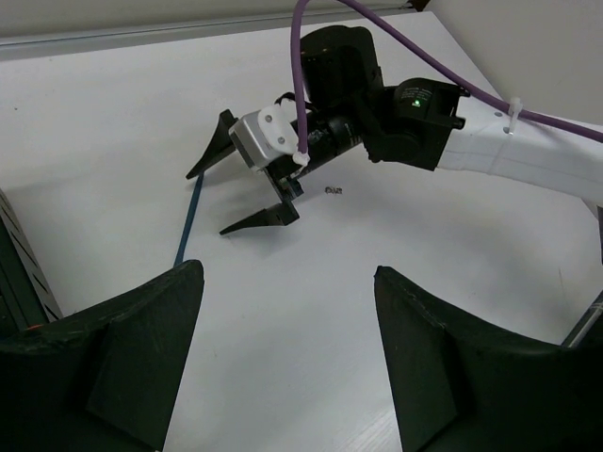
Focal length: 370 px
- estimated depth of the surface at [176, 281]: 12 cm
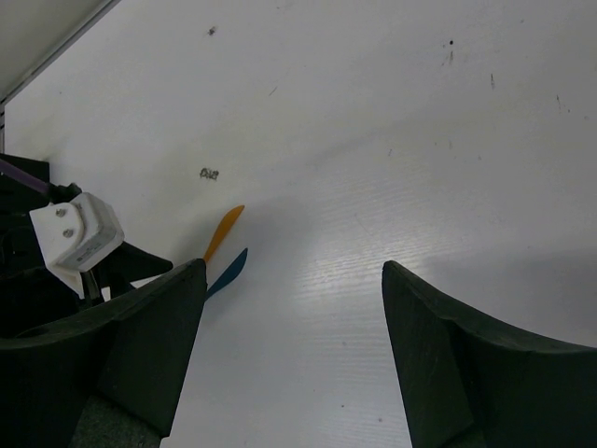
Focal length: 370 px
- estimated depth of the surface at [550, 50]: 24 cm
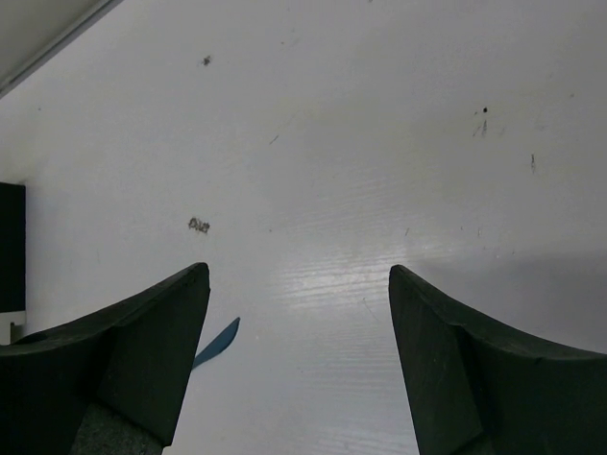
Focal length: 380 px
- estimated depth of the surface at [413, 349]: 11 cm
